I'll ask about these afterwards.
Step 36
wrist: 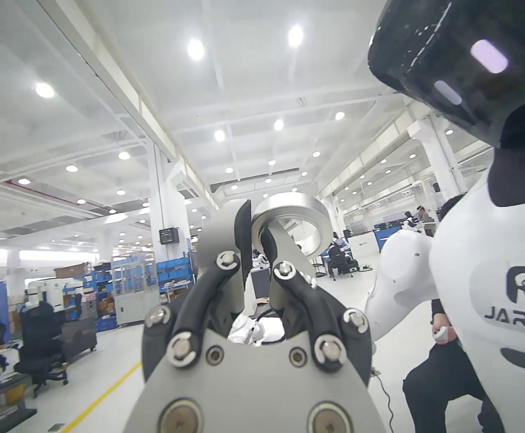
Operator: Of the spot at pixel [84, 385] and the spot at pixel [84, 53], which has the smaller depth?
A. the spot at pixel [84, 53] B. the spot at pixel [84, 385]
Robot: B
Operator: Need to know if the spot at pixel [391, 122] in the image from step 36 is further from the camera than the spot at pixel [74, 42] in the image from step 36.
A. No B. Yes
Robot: B
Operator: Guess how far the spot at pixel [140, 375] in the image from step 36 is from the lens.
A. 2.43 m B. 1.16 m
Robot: A
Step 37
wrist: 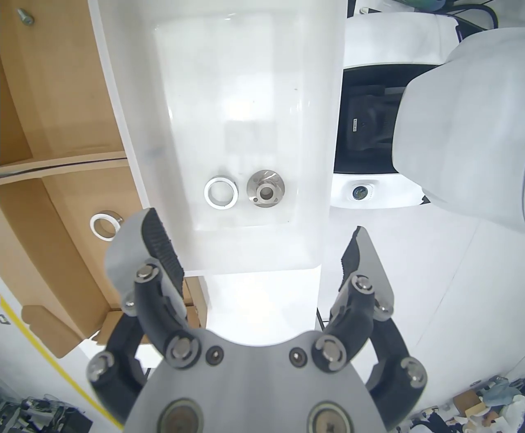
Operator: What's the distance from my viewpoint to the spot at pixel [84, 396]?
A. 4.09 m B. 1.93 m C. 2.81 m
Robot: B
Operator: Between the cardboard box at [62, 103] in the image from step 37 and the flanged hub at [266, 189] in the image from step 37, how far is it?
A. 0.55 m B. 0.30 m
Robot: B
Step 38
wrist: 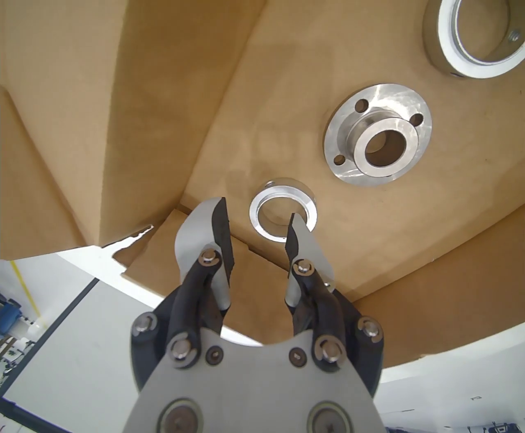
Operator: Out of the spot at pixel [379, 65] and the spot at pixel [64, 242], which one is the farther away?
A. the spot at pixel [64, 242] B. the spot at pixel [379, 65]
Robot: A
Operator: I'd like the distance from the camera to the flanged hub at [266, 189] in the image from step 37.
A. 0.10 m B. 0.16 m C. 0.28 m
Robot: C
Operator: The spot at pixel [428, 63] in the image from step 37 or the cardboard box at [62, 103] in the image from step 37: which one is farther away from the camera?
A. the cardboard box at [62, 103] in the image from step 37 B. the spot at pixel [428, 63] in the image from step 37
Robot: B
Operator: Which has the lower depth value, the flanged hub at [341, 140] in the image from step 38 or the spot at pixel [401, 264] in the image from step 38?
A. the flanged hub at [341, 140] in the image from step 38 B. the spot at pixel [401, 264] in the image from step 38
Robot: A
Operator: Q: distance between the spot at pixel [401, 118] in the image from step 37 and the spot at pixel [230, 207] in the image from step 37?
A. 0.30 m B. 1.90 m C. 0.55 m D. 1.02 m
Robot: A
